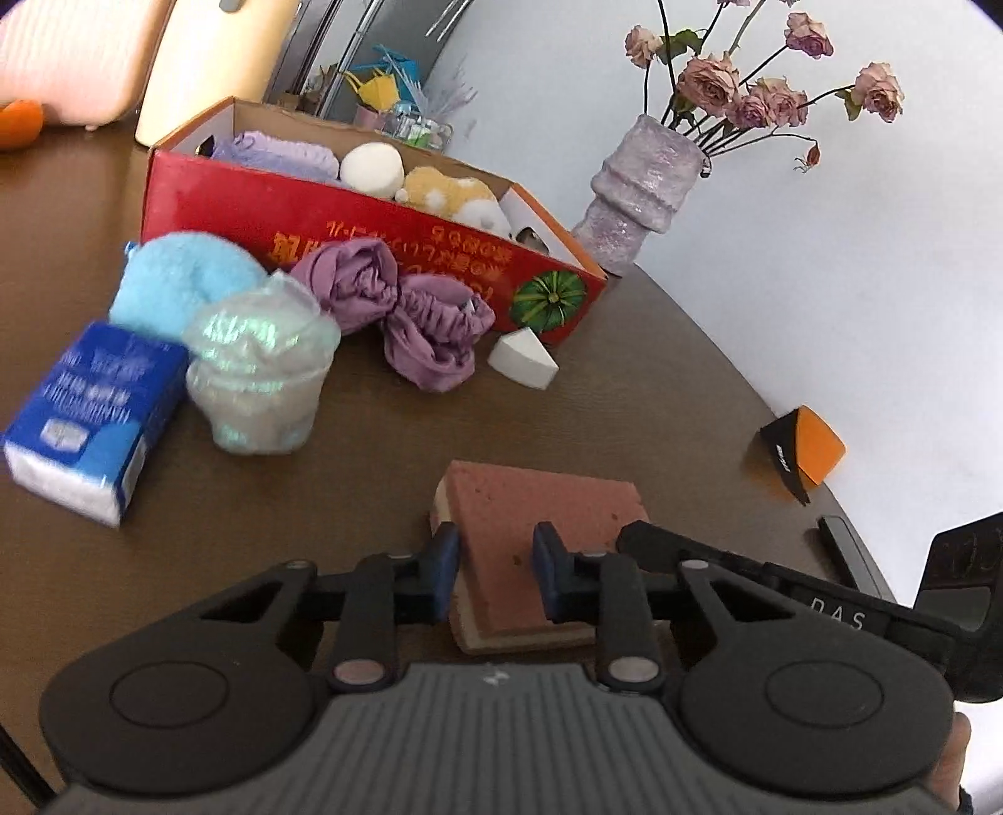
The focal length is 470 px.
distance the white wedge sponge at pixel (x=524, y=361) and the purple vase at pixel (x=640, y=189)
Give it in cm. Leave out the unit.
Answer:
43.2
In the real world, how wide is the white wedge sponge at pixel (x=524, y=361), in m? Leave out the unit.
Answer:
0.045
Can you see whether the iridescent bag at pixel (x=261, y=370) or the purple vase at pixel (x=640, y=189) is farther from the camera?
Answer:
purple vase
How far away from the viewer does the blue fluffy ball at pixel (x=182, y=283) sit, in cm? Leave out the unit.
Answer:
16.8
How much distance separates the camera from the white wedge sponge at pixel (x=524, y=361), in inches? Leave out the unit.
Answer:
11.8
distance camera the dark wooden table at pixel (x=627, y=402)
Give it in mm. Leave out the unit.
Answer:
371
